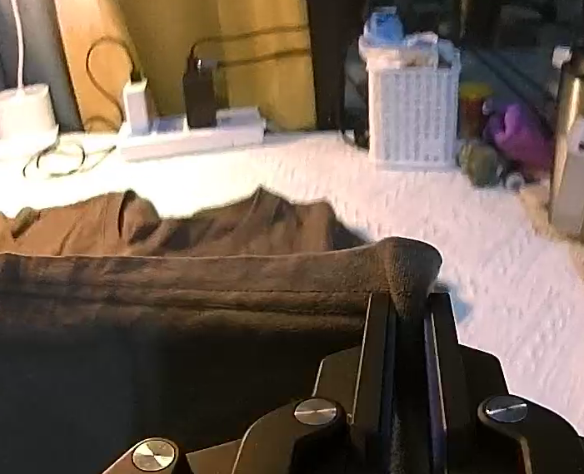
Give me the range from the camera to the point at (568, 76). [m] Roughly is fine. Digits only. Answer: 0.36
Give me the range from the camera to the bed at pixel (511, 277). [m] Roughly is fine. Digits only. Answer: 0.39
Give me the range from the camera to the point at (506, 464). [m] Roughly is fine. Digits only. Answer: 0.07
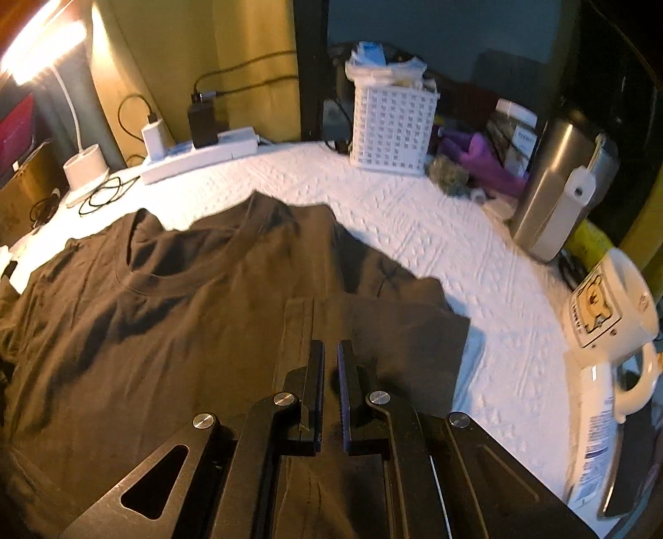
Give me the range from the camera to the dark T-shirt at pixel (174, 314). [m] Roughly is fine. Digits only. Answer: 0.17
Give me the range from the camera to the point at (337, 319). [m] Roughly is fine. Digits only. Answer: 0.16
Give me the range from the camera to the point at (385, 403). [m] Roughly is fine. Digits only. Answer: 0.07
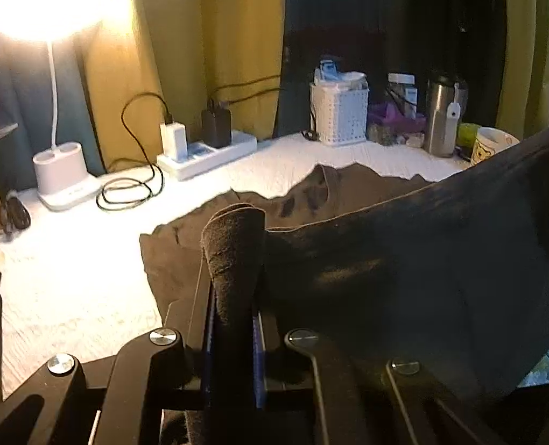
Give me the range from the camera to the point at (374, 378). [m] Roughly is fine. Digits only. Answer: 0.07
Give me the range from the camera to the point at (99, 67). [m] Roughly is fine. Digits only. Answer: 0.43
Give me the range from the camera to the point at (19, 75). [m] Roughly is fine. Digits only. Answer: 0.36
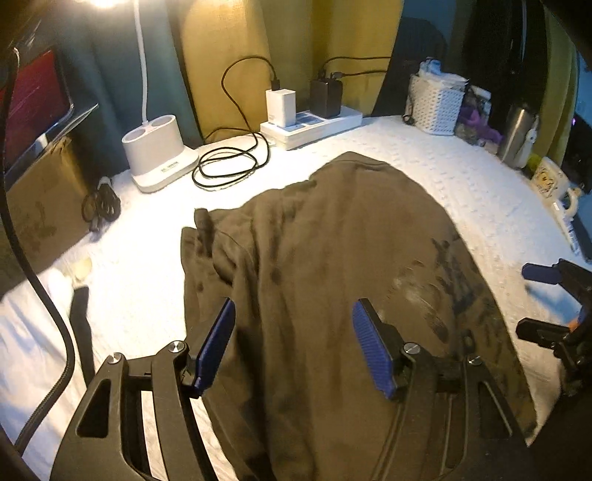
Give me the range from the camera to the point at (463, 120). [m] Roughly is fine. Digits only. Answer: 0.37
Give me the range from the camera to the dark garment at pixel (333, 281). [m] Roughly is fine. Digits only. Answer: 0.17
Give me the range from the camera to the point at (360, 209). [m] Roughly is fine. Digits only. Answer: 0.20
